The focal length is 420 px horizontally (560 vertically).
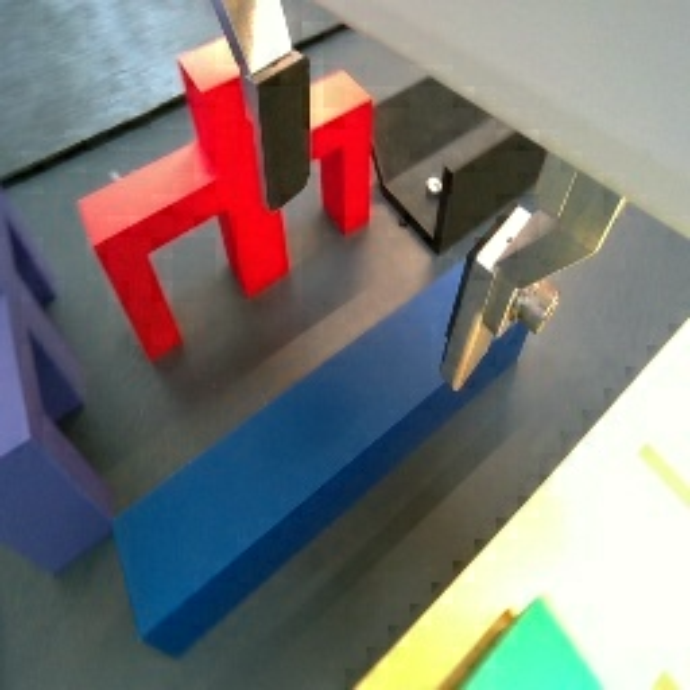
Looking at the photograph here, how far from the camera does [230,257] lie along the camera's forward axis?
0.859 feet

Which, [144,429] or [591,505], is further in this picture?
[144,429]

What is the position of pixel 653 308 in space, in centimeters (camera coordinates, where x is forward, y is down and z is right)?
(24.7, -1.8, 18.7)

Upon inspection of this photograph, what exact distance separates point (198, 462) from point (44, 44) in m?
0.307

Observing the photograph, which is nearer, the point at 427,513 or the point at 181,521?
the point at 181,521

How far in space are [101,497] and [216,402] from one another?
0.063 meters

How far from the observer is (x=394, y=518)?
195 millimetres

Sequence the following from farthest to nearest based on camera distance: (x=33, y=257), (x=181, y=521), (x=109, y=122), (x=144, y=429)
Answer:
1. (x=109, y=122)
2. (x=33, y=257)
3. (x=144, y=429)
4. (x=181, y=521)

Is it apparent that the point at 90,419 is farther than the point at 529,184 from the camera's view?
No

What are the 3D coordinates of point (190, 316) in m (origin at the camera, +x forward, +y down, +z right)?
(0.256, -0.014, -0.089)

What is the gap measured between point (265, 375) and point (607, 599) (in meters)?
0.169

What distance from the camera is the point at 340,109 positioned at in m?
0.231

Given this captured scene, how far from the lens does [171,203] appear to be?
0.655 feet

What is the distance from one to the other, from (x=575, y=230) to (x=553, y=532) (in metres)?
0.080

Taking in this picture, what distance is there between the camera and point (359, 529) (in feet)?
0.636

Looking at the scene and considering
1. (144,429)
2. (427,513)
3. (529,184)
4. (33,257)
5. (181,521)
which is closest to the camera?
(181,521)

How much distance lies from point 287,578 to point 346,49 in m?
0.363

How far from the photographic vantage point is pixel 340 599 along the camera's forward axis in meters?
0.180

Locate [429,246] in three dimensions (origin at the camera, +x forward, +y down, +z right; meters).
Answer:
(0.275, -0.050, 0.061)

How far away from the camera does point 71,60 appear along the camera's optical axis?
328 millimetres

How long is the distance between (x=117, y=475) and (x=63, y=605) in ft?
0.152

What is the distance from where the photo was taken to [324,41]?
1.344 feet

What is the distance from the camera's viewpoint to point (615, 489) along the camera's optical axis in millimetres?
144
